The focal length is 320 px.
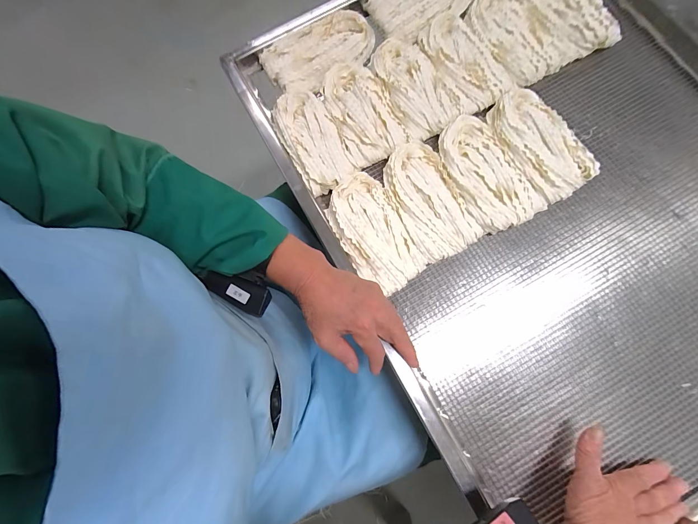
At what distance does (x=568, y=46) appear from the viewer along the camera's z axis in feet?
1.518

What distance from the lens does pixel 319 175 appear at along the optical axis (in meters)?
0.431

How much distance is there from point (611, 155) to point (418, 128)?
262 millimetres

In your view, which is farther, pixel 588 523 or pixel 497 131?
pixel 497 131

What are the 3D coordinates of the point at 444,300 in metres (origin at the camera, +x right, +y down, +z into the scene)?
(0.123, 0.049, 0.415)

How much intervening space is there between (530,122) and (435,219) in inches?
7.34

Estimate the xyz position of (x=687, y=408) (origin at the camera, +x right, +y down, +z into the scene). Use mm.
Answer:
(389, 168, 373)

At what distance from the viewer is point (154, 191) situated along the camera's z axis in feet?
1.006

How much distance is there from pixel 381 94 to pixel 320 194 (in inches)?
6.69

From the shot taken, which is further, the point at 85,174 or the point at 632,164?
the point at 632,164

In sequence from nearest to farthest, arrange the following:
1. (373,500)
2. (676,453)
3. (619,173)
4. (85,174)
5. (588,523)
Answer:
1. (85,174)
2. (588,523)
3. (676,453)
4. (619,173)
5. (373,500)

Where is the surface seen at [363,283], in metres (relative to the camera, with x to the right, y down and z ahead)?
(0.016, 0.024, 0.369)

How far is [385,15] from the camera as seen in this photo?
48.8 centimetres

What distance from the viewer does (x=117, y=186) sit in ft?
0.878

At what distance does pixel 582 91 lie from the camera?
460mm

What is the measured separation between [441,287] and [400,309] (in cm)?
6.0

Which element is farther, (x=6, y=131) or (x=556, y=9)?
(x=556, y=9)

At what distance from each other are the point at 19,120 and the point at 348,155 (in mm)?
320

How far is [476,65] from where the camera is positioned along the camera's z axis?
45.0cm

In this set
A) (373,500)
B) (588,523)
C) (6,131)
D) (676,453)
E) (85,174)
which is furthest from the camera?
(373,500)

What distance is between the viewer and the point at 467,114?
0.445 metres

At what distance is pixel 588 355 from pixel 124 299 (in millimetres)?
478

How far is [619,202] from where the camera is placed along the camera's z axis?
16.65 inches
